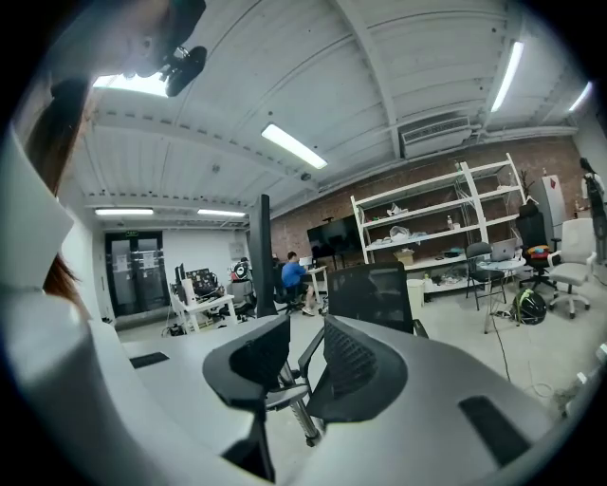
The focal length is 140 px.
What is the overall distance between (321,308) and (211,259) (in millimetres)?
4538

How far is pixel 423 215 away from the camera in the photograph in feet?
7.930

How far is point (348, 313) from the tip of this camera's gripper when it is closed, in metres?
0.859

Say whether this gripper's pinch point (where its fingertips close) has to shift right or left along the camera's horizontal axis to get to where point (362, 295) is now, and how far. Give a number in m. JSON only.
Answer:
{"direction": "right", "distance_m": 0.353}

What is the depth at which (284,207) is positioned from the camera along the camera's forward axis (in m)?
4.662

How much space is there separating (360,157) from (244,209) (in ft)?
11.844

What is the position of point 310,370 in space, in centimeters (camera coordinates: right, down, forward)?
(3.6, 127.9, 122.5)

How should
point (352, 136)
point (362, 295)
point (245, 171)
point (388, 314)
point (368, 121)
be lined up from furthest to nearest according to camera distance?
point (245, 171) → point (352, 136) → point (368, 121) → point (362, 295) → point (388, 314)

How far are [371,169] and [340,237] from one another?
1.764 m

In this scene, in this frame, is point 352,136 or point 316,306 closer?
point 352,136

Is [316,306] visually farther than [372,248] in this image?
Yes

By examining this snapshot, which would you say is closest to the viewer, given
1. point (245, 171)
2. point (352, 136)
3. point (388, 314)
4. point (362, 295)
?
point (388, 314)

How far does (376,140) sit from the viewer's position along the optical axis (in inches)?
88.95

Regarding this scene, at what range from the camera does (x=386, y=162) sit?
8.916 ft

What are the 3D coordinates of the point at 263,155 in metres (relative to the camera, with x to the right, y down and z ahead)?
(-0.797, -1.671, 2.294)

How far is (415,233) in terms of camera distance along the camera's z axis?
2.129 m

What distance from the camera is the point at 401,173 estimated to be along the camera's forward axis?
2636mm

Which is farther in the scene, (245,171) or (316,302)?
(316,302)

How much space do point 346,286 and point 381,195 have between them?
2146 millimetres

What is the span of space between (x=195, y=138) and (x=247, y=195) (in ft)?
7.615

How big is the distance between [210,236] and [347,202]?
5052 mm

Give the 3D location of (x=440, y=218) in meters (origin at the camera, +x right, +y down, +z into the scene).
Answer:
(2.634, -0.565, 2.215)

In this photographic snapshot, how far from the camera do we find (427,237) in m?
1.934

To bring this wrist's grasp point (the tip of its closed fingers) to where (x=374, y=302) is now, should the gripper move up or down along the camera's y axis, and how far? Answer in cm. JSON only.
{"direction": "down", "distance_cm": 27.9}

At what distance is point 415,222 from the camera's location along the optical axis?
99.09 inches

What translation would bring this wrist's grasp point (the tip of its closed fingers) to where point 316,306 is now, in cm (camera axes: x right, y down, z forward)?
(21.2, 126.4, 298.4)

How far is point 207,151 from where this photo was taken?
5.907 feet
